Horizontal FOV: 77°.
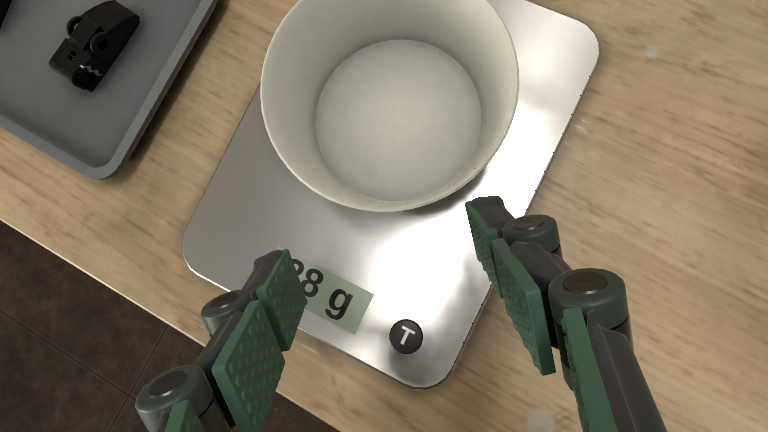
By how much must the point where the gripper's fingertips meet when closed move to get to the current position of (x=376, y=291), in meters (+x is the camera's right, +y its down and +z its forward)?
(-0.004, 0.020, 0.092)

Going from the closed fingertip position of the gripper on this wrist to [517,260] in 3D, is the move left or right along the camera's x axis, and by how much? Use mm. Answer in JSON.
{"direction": "right", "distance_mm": 35}

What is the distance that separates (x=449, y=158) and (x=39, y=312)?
1.382 meters

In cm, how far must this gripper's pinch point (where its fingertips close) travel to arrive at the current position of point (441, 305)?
9.7

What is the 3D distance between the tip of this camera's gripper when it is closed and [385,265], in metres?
0.094

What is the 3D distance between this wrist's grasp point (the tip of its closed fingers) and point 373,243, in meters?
0.096

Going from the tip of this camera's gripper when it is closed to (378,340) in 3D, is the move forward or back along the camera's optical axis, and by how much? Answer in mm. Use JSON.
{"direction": "forward", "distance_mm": 90}

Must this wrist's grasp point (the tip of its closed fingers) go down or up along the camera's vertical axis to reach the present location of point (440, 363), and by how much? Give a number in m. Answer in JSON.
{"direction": "down", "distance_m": 0.056}

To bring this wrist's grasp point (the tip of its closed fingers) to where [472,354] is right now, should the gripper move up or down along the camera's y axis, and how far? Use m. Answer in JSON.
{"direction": "down", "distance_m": 0.056}

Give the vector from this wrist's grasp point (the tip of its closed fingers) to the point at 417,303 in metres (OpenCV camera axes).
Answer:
(0.018, 0.026, 0.089)

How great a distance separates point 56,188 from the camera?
31.1 centimetres

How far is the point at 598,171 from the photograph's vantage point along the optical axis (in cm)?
27.2

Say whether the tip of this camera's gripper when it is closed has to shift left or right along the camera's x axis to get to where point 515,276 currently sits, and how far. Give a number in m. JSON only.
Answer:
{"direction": "right", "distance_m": 0.033}

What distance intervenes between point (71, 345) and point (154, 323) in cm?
22.8

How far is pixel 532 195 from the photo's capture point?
25.8 cm

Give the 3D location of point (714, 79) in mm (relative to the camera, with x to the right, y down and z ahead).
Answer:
(184, -76, 271)

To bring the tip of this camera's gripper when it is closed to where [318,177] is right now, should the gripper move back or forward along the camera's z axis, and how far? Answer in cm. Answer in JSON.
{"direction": "forward", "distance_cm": 6.8}

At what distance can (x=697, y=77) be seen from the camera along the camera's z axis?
0.891 feet

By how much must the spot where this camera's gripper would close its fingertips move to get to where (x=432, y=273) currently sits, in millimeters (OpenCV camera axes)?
(26, 10, 90)

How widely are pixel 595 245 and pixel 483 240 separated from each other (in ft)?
0.469
